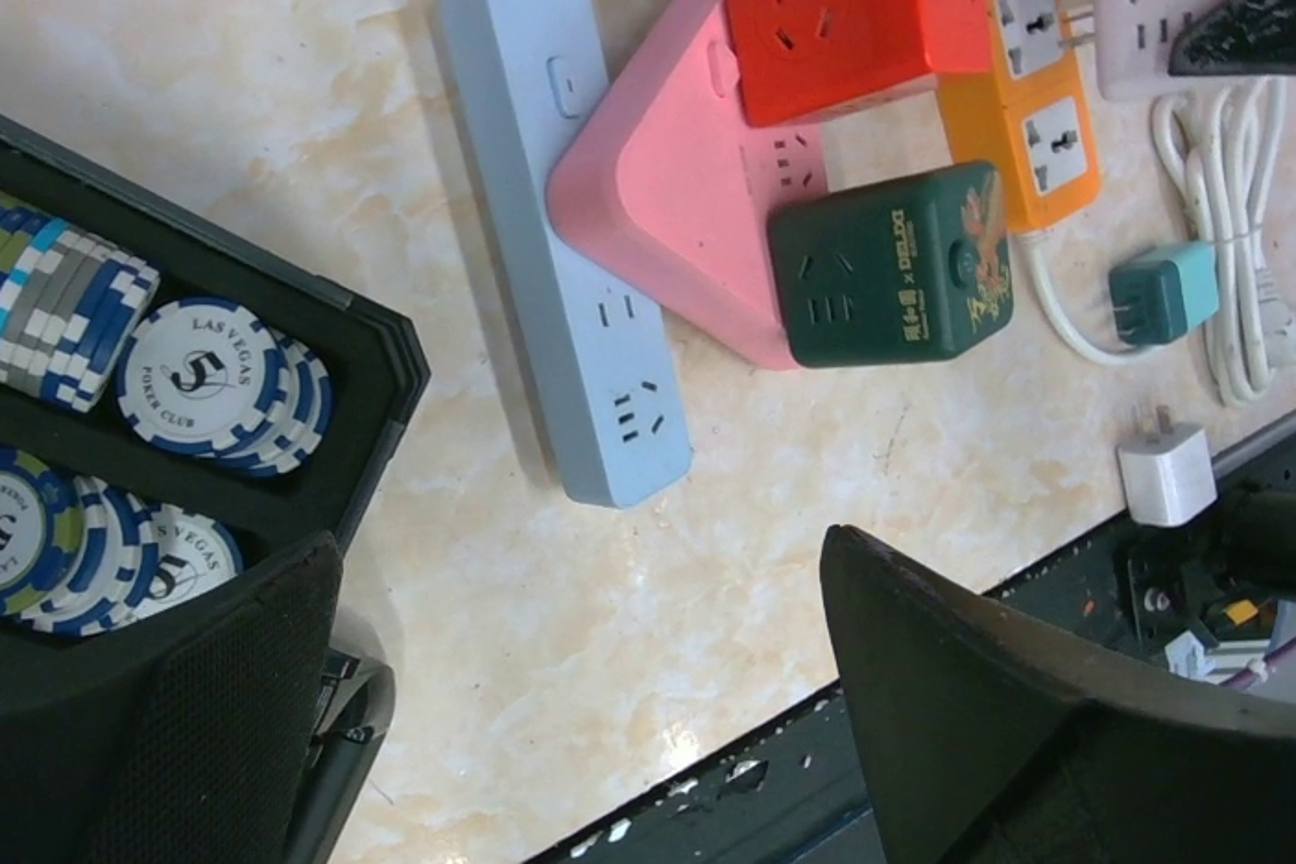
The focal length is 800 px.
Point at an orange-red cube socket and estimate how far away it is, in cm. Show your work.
Pixel: (835, 56)
Edge pixels: (739, 63), (990, 63)
Size in pixels = 990 - 739 = 251 px
Real size ≈ 7.8 cm
Distance from the camera = focal length * real size / size in pixels = 800 * 7.8 / 251 = 24.9 cm
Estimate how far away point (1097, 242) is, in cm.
40.5
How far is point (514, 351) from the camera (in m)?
0.29
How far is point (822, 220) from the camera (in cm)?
25.3
